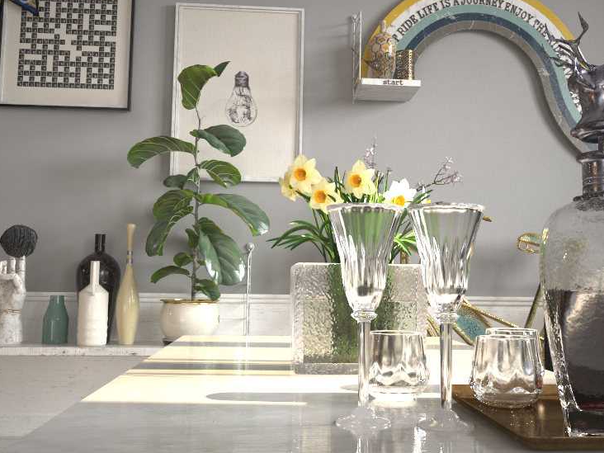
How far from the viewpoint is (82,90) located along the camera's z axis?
3.25 metres

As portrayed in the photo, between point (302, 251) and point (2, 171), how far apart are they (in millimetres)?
1348

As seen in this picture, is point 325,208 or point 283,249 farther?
point 283,249

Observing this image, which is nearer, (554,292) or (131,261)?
(554,292)

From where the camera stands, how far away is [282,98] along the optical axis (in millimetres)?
3285

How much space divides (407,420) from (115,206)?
8.68 ft

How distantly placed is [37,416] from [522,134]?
2.47m

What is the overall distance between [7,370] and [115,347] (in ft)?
1.96

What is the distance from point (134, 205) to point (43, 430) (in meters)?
2.58

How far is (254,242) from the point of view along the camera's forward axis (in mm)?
3255

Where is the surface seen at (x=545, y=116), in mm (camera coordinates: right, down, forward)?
(1138, -514, 3355)

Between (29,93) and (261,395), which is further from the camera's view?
(29,93)

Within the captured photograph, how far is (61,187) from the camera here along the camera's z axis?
3233 millimetres

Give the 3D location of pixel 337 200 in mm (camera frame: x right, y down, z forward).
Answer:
(58, -42, 1164)

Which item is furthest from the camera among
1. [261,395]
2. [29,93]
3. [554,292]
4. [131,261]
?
[29,93]

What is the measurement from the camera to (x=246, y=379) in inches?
42.8

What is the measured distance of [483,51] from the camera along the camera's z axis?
3365 mm

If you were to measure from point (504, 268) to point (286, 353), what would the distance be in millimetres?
2046

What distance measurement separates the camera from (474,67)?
3.36 meters

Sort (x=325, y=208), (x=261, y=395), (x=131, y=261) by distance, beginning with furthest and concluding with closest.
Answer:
1. (x=131, y=261)
2. (x=325, y=208)
3. (x=261, y=395)

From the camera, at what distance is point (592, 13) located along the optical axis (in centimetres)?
340

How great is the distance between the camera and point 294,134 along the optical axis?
327 cm

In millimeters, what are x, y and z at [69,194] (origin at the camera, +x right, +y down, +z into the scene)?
(-1010, -141, 3234)
